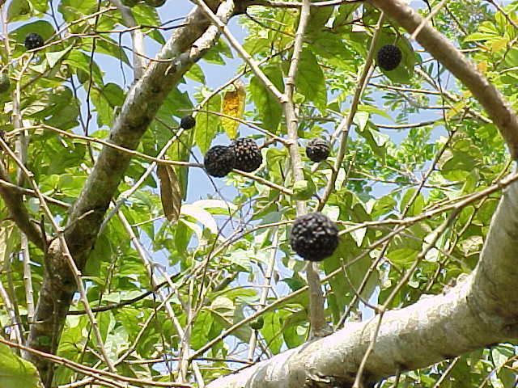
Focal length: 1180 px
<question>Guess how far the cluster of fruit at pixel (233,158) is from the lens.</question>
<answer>86.8 cm from the camera.</answer>
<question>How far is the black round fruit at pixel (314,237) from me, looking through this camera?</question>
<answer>Around 71.4 cm.</answer>
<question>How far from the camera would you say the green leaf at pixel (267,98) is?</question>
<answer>About 103.6 cm.</answer>
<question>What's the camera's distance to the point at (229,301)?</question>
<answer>It's roughly 108.7 cm from the lens.</answer>
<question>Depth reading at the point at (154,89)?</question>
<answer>Maybe 99.6 cm.</answer>
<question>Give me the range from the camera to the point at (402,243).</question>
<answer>Somewhere near 96.3 cm.</answer>
